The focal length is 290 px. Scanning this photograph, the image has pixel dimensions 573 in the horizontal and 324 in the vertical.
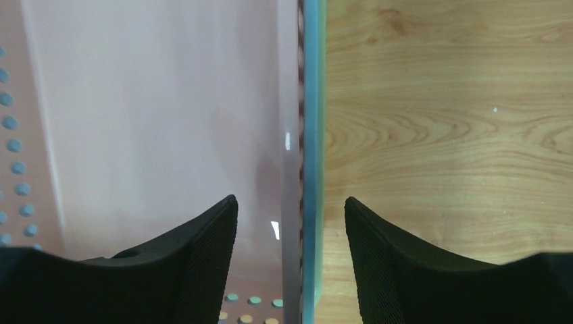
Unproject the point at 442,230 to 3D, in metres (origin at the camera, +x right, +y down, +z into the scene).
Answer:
(0.121, 0.053, 0.232)

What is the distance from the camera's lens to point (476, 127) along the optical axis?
21.4cm

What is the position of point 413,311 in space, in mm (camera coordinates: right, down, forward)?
(27, 32, 64)

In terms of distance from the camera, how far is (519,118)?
0.206 metres

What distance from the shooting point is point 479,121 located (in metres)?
0.212

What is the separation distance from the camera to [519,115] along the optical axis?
20.6 cm

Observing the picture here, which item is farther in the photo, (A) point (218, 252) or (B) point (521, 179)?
(B) point (521, 179)

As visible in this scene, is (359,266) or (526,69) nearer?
(359,266)

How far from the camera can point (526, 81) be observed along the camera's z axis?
0.659ft

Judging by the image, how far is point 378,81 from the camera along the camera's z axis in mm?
223

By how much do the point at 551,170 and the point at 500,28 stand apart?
0.107m

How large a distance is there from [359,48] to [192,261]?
0.198 meters

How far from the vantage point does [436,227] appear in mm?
233

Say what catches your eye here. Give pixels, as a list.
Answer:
- mostly hidden teal basket [313,135]
- pink basket [155,101]

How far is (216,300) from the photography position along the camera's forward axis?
0.107 m

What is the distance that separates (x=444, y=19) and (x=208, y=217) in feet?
0.687

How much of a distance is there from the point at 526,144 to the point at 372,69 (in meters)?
0.123

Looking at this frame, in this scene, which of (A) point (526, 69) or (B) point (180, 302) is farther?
(A) point (526, 69)
